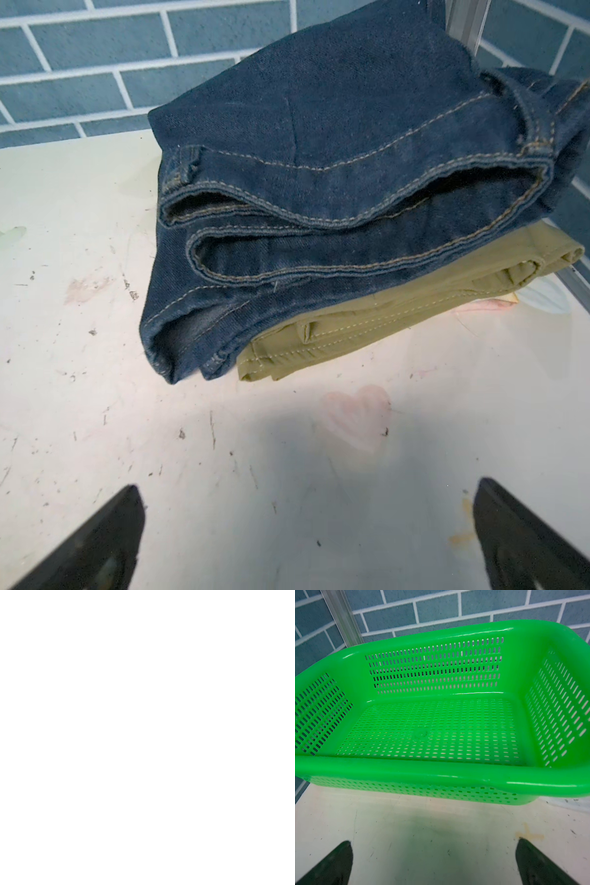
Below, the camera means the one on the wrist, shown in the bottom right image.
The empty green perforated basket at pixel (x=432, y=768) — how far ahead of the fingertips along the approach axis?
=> I'd say 28 mm.
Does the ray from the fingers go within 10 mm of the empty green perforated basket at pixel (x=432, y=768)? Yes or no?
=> no
